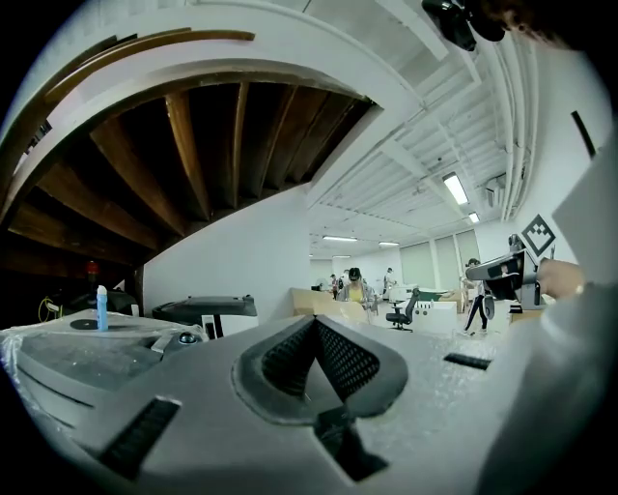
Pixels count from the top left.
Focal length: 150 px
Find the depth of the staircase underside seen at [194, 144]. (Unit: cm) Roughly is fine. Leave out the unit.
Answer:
55
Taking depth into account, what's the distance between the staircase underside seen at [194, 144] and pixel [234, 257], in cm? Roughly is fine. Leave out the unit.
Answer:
102
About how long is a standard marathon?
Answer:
A standard marathon is about 42.2 kilometres long.
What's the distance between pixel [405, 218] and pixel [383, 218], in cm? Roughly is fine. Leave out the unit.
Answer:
63
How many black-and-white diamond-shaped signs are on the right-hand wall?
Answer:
There is one diamond-shaped sign on the wall.
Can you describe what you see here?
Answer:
A fisheye view of a bright white workspace shows wooden stairs from below, a large grey surface with a mesh-lined opening up close, and people and office furniture in the background.
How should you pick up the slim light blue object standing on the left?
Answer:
Grip its sides gently, keeping it upright.
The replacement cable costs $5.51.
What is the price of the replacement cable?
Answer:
The replacement cable costs $5.51.
